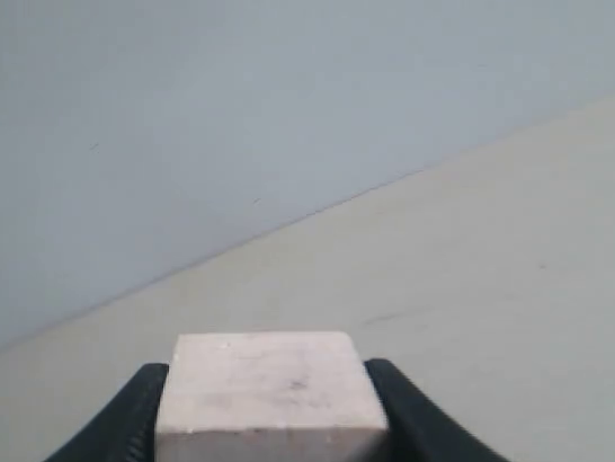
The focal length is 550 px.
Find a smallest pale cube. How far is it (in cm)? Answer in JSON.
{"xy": [273, 421], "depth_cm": 9.1}
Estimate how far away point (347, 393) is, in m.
0.10
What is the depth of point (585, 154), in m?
0.45
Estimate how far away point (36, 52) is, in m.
0.42
